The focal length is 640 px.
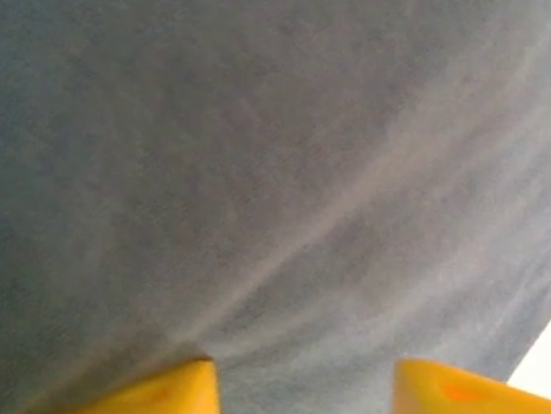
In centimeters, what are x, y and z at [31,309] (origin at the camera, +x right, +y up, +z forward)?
(-2.5, -1.0, 6.6)

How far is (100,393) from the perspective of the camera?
0.081 metres

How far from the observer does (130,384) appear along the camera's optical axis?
84 millimetres

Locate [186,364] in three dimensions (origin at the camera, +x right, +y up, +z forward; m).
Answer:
(-0.012, -0.021, 0.090)

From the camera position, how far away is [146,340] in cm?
8.1

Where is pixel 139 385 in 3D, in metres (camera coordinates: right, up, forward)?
(-0.017, -0.023, 0.084)

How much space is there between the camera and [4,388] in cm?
7.0

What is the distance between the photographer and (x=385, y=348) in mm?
126

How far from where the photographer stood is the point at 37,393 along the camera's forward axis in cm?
7.3

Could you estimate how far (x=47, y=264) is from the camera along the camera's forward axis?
0.065m

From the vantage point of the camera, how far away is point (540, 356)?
253mm

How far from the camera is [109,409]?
0.253ft
